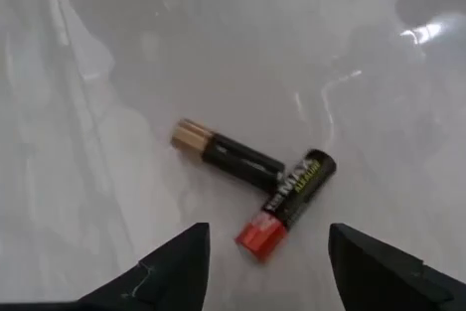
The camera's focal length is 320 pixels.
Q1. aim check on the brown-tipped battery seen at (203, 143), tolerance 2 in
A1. Yes

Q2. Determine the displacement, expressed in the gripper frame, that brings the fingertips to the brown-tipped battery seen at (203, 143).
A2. Left 1.0 in, up 0.9 in, forward 1.4 in

